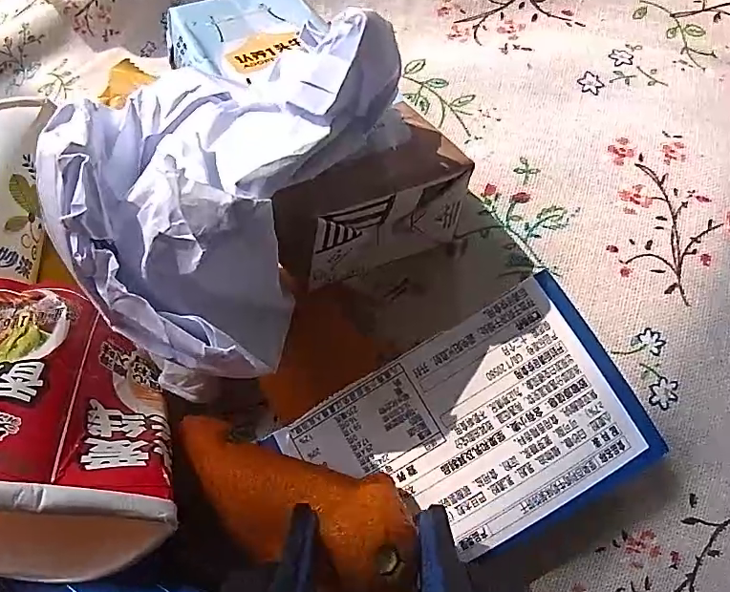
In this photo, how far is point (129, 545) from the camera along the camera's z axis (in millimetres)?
112

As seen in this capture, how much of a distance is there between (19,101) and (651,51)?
0.234 meters

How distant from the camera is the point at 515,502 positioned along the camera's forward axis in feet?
0.421

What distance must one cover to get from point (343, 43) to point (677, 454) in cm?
13.1

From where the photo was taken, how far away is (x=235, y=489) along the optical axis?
5.14 inches

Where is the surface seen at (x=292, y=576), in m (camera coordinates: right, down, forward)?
(-0.013, 0.047, 0.092)

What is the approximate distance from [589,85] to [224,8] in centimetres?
13.2

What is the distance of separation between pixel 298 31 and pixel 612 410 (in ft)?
0.497

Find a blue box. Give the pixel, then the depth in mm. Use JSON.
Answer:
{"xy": [486, 404], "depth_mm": 139}

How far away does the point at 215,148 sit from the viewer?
0.109 metres

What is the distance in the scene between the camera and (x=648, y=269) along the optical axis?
0.161 m

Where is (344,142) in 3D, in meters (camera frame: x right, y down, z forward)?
(-0.004, -0.032, 0.119)

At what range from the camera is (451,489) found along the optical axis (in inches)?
5.24

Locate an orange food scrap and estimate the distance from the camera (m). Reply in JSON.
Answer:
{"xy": [315, 502], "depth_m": 0.124}

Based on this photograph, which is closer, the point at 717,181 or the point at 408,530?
the point at 408,530

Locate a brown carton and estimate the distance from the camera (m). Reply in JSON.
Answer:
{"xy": [373, 204], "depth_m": 0.142}

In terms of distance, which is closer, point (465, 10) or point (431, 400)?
point (431, 400)

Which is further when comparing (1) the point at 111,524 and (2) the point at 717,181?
(2) the point at 717,181

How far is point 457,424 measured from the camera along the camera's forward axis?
0.456 feet

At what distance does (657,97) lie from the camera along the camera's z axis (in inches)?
7.16
